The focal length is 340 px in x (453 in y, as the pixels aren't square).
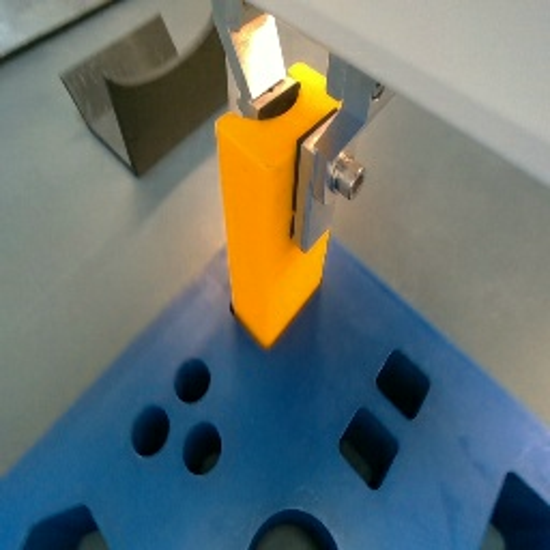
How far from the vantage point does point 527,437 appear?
0.539 ft

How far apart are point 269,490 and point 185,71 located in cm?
26.9

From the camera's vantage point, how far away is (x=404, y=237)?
0.284 metres

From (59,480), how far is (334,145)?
0.533 ft

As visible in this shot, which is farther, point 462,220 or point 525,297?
point 462,220

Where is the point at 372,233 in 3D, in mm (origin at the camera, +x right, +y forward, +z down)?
(88, 285, -28)

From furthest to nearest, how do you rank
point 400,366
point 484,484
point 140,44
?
point 140,44
point 400,366
point 484,484

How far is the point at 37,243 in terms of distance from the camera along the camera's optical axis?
0.276m

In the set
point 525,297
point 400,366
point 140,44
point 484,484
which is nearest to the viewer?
point 484,484

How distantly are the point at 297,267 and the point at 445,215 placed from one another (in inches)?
7.67

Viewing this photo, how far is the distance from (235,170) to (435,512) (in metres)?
0.142

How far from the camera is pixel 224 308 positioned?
0.195 meters

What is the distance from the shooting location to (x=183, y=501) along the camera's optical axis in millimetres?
150

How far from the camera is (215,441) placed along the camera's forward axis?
0.179m

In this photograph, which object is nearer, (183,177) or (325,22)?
(325,22)

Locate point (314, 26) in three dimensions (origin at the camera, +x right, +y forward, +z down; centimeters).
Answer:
(1.1, 7.9, -4.4)

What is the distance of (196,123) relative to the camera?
0.339m

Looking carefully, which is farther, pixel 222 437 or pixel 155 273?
pixel 155 273

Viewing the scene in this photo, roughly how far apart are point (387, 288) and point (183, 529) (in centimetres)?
14.5

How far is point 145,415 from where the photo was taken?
0.559 feet

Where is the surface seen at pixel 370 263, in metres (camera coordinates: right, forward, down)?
(0.082, 0.272, -0.009)

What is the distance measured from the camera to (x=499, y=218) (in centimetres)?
29.5

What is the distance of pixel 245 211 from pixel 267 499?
0.097 m
